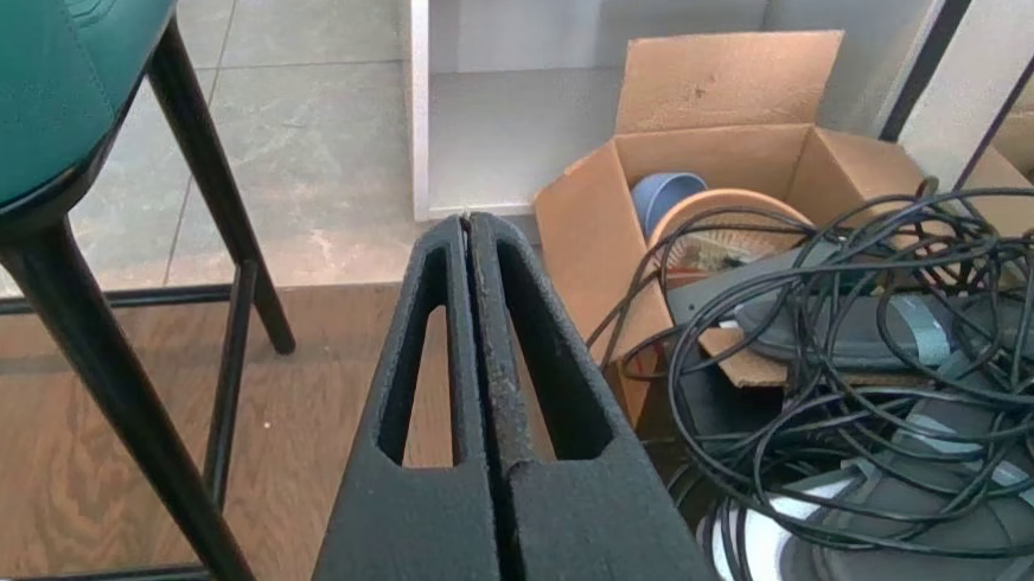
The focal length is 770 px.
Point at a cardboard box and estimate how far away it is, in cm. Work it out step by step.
Location: (720, 89)
Edges: (536, 220), (820, 95)
Span in pixels = √((820 - 536)² + (220 - 95)²) = 310 px
Actual span ≈ 35.5 cm
Depth = focal length × actual span / span in pixels = 770 × 35.5 / 310 = 88.2 cm
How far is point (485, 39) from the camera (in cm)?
119.9
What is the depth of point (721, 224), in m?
0.802
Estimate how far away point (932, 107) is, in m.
0.852
